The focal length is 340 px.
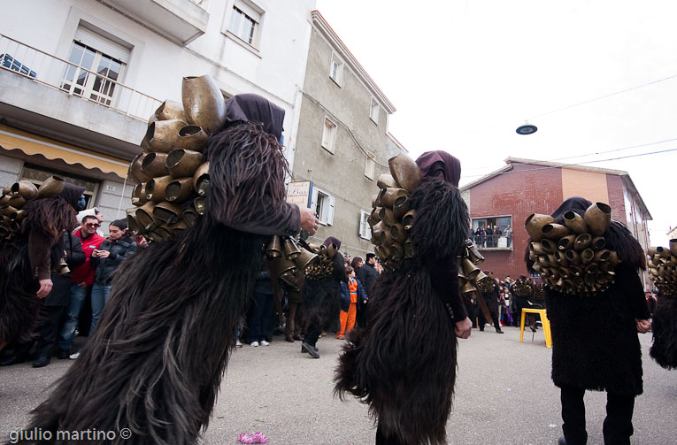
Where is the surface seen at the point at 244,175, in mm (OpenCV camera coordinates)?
(-395, -198, 1426)

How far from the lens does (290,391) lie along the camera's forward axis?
147 inches

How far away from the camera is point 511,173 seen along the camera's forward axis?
2631cm

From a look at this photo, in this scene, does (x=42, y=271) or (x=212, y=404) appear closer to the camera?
(x=212, y=404)

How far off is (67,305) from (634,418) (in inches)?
278

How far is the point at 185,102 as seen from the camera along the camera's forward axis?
1.60 meters

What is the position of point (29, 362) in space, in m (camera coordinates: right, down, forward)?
(-4.02, 1.82, 4.41)

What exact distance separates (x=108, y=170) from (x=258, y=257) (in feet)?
29.8

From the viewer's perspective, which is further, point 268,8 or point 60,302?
point 268,8

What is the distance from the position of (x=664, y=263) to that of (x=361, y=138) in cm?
1500

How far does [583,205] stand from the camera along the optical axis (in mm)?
2871

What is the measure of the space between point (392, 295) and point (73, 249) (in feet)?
15.4

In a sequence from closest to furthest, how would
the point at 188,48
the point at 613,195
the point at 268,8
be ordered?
the point at 188,48 < the point at 268,8 < the point at 613,195

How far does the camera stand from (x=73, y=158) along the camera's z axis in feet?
26.9

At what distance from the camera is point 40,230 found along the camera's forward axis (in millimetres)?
3230

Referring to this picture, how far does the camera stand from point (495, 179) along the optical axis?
2720 cm

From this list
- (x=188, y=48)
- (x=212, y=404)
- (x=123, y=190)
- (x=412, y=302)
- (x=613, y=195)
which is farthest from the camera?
(x=613, y=195)

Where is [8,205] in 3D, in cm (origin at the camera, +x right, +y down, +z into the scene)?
(-317, -16, 324)

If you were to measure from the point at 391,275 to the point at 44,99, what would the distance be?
933cm

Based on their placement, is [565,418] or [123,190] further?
[123,190]

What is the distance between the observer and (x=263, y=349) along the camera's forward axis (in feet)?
20.0

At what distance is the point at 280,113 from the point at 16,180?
907 cm

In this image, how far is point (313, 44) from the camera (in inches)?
589
